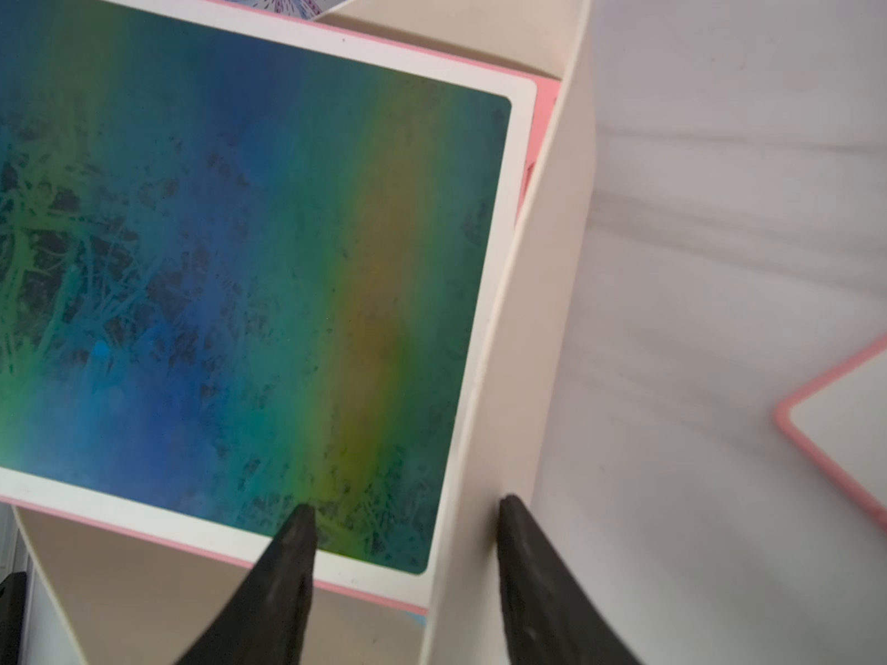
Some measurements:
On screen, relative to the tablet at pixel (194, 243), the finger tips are lower.
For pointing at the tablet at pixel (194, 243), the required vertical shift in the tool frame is up.
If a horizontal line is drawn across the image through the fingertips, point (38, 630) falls below it.
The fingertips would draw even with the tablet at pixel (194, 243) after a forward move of 2.4 inches.
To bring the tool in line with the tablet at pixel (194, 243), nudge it left.
